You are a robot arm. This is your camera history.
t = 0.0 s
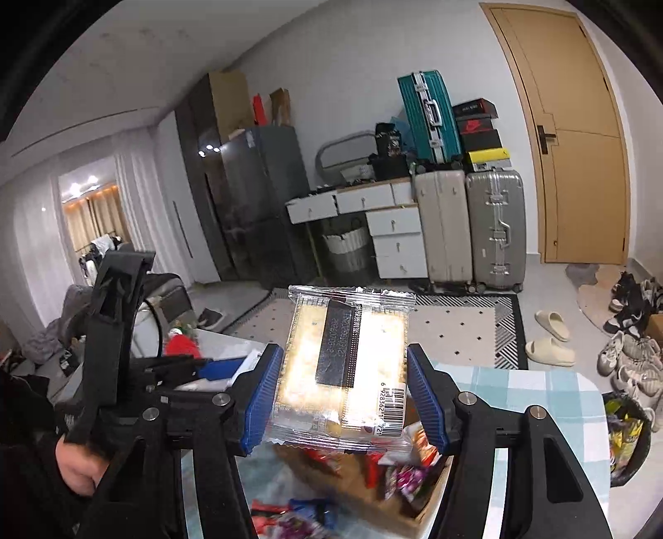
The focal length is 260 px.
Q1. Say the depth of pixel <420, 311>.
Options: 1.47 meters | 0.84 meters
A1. 1.47 meters

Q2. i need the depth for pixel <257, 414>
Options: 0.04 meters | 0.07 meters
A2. 0.07 meters

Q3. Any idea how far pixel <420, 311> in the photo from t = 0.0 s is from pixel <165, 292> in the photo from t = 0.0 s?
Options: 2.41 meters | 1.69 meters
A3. 1.69 meters

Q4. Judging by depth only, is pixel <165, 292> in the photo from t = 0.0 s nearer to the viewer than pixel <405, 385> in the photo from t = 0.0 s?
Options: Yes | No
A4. No

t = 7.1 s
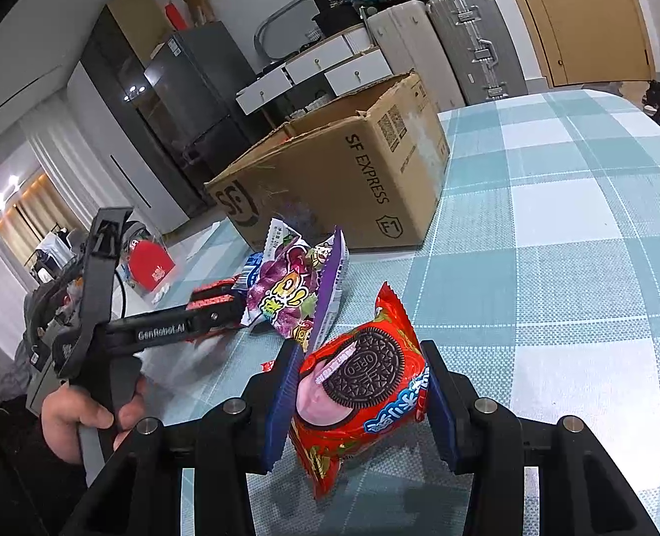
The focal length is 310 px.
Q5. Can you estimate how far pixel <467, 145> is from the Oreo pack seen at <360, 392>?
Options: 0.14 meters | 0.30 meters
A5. 0.30 meters

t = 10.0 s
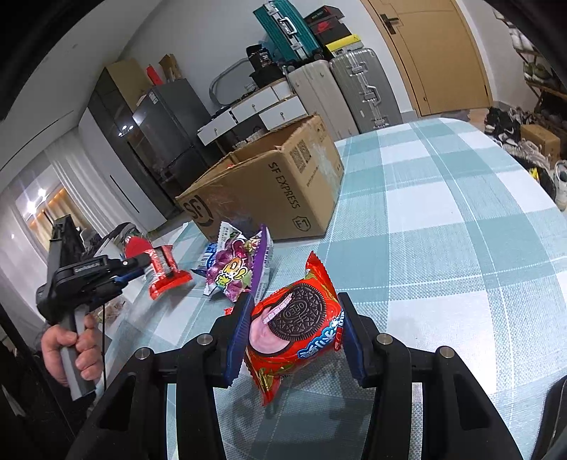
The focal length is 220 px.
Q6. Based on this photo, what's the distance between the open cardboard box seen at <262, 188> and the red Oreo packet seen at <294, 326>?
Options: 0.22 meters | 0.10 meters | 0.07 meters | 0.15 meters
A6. 0.15 meters

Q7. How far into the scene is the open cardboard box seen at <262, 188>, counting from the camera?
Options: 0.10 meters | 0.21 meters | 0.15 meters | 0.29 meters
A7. 0.21 meters

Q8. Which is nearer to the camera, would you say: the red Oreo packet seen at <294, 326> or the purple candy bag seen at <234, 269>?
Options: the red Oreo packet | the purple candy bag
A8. the red Oreo packet

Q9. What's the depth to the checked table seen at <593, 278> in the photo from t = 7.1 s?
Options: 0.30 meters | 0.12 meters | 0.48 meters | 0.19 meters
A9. 0.12 meters

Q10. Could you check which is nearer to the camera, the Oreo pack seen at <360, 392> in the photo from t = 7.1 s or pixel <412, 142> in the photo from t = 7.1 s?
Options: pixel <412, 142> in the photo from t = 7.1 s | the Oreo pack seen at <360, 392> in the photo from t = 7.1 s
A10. the Oreo pack seen at <360, 392> in the photo from t = 7.1 s

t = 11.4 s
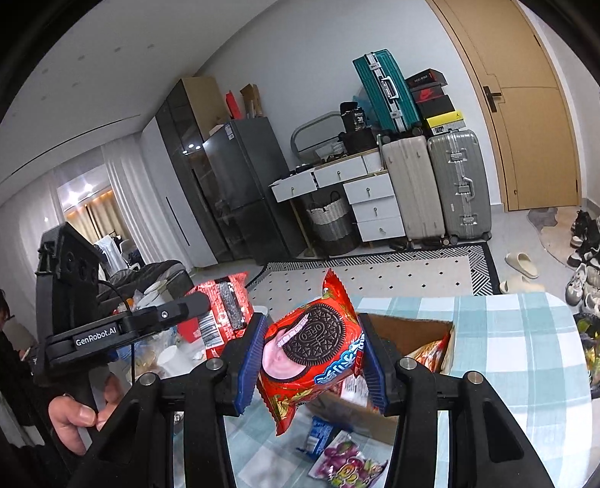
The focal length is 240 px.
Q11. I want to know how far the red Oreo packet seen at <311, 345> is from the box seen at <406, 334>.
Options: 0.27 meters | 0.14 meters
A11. 0.27 meters

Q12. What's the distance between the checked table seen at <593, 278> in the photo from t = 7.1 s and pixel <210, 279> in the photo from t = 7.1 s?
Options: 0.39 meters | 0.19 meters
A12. 0.39 meters

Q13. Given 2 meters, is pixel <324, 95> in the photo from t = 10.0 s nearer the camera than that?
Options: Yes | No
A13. Yes

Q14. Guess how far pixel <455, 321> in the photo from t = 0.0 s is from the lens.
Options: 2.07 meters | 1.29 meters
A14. 1.29 meters

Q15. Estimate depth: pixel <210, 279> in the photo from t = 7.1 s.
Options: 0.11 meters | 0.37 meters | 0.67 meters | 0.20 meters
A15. 0.37 meters

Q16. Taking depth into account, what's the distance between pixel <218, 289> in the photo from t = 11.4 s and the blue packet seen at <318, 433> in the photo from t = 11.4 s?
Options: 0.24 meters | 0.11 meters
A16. 0.24 meters

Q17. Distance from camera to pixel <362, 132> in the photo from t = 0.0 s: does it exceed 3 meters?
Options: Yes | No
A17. No

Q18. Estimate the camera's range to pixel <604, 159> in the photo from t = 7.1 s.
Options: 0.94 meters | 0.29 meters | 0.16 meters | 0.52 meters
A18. 0.16 meters

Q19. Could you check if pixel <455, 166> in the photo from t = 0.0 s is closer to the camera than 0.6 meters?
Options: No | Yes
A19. No

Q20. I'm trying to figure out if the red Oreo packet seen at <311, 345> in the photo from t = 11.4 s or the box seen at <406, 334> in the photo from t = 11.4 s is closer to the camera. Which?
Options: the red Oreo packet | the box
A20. the red Oreo packet

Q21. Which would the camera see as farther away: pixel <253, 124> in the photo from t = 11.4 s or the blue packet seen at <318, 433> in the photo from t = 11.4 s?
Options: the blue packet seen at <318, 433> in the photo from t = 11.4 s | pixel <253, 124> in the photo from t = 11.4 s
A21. pixel <253, 124> in the photo from t = 11.4 s

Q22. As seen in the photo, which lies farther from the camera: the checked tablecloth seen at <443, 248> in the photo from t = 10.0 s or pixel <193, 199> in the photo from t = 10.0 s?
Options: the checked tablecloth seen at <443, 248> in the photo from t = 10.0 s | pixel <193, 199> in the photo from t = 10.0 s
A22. pixel <193, 199> in the photo from t = 10.0 s

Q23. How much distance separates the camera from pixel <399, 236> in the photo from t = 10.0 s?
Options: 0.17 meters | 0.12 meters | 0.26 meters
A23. 0.17 meters

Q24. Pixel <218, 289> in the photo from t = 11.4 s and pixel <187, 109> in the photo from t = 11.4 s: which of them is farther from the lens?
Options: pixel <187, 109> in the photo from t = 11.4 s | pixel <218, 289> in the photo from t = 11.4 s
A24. pixel <187, 109> in the photo from t = 11.4 s

